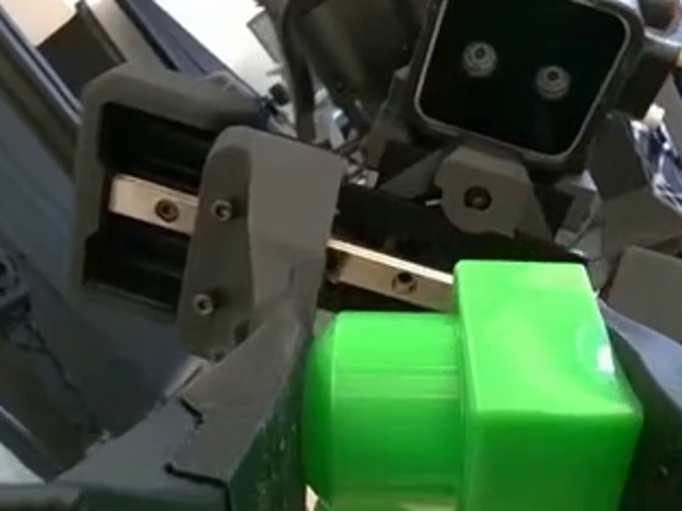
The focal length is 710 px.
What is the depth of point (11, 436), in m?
2.580
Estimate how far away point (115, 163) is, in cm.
16.6
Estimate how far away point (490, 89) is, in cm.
16.7
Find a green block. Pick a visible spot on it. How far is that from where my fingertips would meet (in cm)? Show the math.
Where the fingertips would meet: pixel (454, 344), depth ~ 10.9 cm
Green block: pixel (473, 410), depth ~ 7.7 cm
Forward = object depth - fingertip depth = 7.7 - 10.9 = -3.2 cm
Right of the fingertips ~ -0.1 cm
Down from the fingertips ~ 0.2 cm
Total distance = sqrt(forward**2 + right**2 + down**2) = sqrt((-3.2)**2 + (-0.1)**2 + 0.2**2) = 3.2 cm
